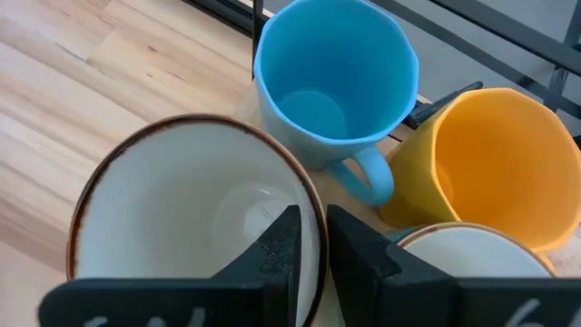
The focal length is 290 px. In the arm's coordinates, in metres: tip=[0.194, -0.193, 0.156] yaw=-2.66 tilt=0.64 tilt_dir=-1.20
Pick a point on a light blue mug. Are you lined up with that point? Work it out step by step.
Light blue mug: pixel (336, 64)
Where the gripper would land if lowered vertically: (285, 235)
Gap right in the picture ≈ 0.028 m
Gap up in the picture ≈ 0.112 m
Picture right, in the arm's axes = (cos(yaw), sin(yaw)) = (cos(-2.66), sin(-2.66)) = (-0.886, -0.463)
Picture up, in the arm's axes = (-sin(yaw), cos(yaw)) = (0.463, -0.886)
Move = gap right × picture right + gap up × picture up = 0.028 × (-0.886, -0.463) + 0.112 × (0.463, -0.886) = (0.027, -0.112) m
Goal = tip + move = (0.194, -0.193) + (0.027, -0.112) = (0.221, -0.305) m
Length of the move = √(0.027² + (-0.112)²) = 0.115 m
Lined up (within 0.02 m)? 0.115 ≥ 0.02, so no
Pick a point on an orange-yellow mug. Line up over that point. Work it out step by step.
Orange-yellow mug: pixel (485, 166)
Where the gripper would land if lowered vertically: (285, 235)
Gap right in the picture ≈ 0.129 m
Gap up in the picture ≈ 0.042 m
Picture right, in the arm's axes = (cos(yaw), sin(yaw)) = (cos(-2.66), sin(-2.66)) = (-0.886, -0.463)
Picture up, in the arm's axes = (-sin(yaw), cos(yaw)) = (0.463, -0.886)
Move = gap right × picture right + gap up × picture up = 0.129 × (-0.886, -0.463) + 0.042 × (0.463, -0.886) = (-0.095, -0.097) m
Goal = tip + move = (0.194, -0.193) + (-0.095, -0.097) = (0.099, -0.290) m
Length of the move = √((-0.095)² + (-0.097)²) = 0.136 m
Lined up to begin with (within 0.02 m)? 0.136 ≥ 0.02, so no
